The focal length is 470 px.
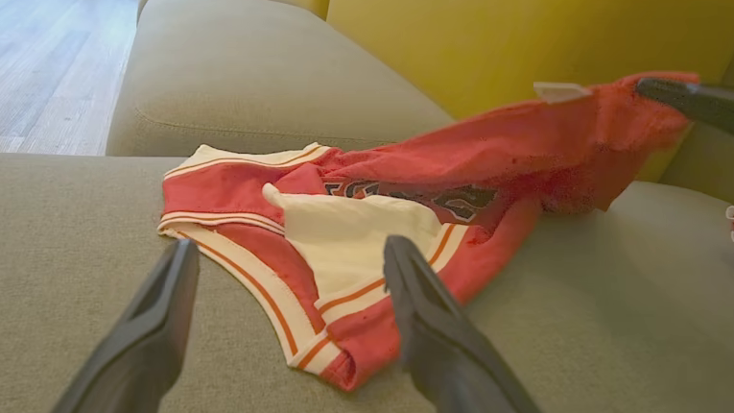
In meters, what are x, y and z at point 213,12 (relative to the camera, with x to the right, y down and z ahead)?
(-0.370, -0.474, 1.102)

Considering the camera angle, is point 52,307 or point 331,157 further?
point 331,157

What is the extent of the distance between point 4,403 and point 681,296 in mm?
458

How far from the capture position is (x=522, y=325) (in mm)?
316

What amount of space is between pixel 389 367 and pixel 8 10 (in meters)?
2.747

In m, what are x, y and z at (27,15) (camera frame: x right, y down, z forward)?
(-1.620, -0.926, 2.017)

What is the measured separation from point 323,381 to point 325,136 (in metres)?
0.461

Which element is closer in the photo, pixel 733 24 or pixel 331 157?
pixel 331 157

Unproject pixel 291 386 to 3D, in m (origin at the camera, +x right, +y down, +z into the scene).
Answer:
(-0.037, 0.089, 0.228)

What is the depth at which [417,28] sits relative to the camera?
1057 millimetres

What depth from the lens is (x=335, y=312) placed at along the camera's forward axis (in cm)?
25.9

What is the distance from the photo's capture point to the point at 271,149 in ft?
2.059

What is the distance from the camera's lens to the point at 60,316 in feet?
0.735

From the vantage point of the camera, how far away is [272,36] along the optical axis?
0.996 meters

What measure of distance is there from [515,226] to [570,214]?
0.134 m

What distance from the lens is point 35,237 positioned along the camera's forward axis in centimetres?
27.2

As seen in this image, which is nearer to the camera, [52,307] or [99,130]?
[52,307]

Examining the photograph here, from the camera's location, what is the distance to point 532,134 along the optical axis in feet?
1.187

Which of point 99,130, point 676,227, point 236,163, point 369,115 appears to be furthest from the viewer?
point 99,130

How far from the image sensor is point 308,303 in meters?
0.276

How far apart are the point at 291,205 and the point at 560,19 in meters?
0.588

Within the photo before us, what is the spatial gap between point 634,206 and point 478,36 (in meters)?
0.444

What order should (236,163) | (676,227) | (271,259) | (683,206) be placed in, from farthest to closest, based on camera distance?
(683,206), (676,227), (236,163), (271,259)
